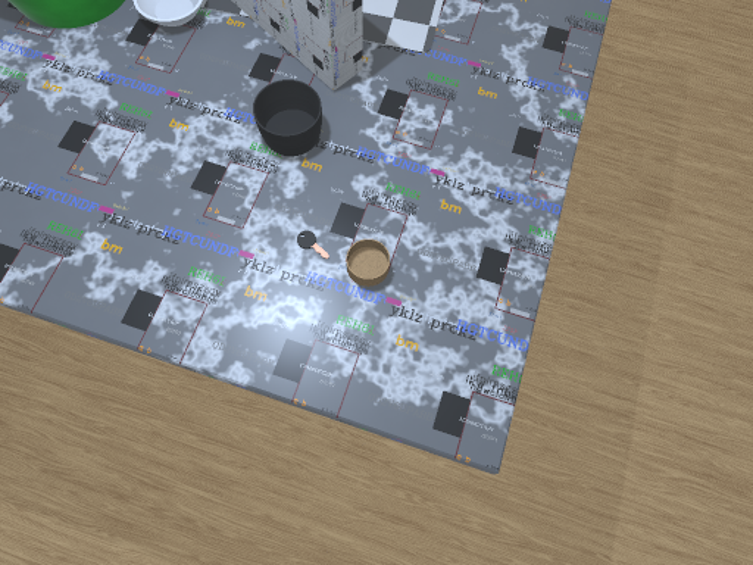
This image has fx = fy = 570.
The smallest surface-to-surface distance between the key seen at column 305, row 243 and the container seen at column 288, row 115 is 91 mm.
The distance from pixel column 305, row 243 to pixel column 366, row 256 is 65 mm.
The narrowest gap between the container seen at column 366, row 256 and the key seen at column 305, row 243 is 20 mm.
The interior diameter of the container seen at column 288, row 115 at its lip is 69 mm.
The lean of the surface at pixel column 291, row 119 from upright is 90 degrees.
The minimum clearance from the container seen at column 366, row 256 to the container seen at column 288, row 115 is 126 mm.
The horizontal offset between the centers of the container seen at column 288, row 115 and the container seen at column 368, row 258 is 183 mm.
